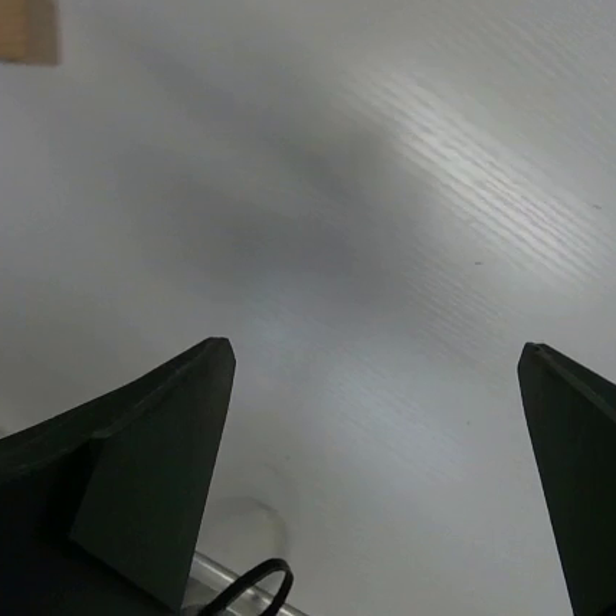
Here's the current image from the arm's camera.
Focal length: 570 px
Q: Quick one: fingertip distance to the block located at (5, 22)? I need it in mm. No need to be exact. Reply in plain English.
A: 225 mm, roughly.
